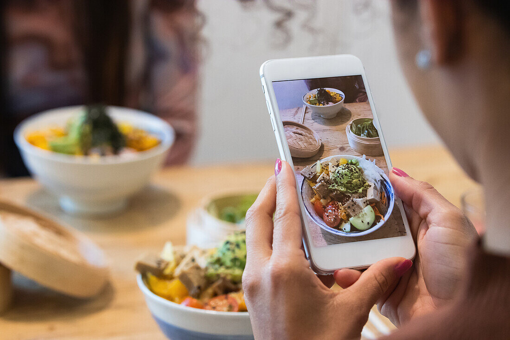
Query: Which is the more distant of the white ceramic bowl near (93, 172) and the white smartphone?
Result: white ceramic bowl
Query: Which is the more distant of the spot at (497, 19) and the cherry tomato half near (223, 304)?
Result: cherry tomato half near (223, 304)
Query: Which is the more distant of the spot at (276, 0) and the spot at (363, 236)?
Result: spot at (276, 0)
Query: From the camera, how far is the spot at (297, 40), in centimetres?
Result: 55.4
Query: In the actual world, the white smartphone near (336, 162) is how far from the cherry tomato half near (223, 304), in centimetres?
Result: 14.1
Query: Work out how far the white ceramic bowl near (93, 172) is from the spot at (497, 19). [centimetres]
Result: 48.4
